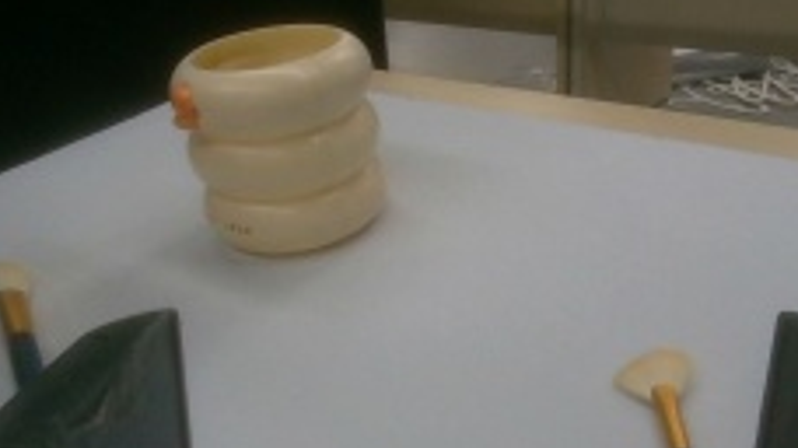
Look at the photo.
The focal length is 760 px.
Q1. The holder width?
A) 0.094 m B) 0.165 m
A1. A

